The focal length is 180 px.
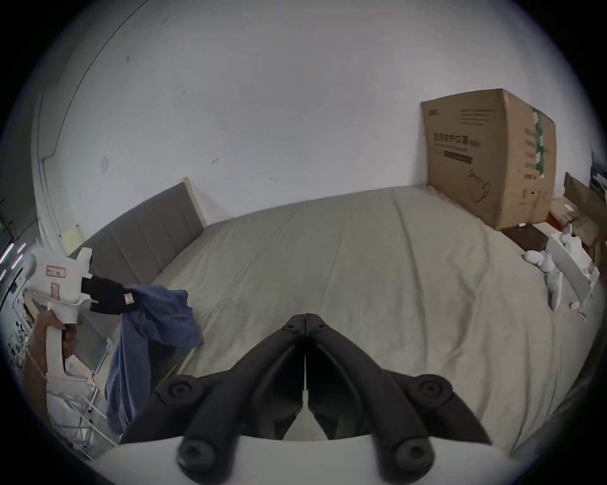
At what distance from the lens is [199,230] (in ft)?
3.583

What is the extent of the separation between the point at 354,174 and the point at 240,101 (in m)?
0.769

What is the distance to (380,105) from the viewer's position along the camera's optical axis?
2.312ft

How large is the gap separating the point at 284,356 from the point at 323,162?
0.988m

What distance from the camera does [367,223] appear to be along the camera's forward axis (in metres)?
0.634

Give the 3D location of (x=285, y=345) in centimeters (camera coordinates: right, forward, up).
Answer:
(-0.9, 7.6, -4.9)

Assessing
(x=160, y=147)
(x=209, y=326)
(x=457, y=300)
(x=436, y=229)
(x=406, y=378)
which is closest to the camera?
(x=406, y=378)

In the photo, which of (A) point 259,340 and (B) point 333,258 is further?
(B) point 333,258

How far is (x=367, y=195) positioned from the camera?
88.1cm

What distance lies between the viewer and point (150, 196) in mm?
1111

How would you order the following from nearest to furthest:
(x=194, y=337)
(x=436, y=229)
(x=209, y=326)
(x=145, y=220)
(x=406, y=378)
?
1. (x=406, y=378)
2. (x=194, y=337)
3. (x=209, y=326)
4. (x=436, y=229)
5. (x=145, y=220)

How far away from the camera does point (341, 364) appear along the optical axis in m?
0.062

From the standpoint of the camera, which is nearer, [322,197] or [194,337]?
[194,337]

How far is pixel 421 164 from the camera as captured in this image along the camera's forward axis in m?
0.840

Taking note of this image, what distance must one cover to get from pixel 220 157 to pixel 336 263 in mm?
945

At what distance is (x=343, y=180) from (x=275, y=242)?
56.0 centimetres

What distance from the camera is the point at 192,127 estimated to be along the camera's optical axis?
836 mm

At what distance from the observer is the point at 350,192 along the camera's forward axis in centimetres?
99.2

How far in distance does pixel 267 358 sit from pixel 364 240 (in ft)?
1.725

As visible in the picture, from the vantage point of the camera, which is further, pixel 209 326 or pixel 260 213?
pixel 260 213

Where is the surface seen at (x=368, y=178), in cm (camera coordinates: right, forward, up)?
(36.8, 93.3, 36.5)

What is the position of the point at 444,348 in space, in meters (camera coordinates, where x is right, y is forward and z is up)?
(0.241, 0.209, -0.181)

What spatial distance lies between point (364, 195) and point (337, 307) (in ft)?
2.271
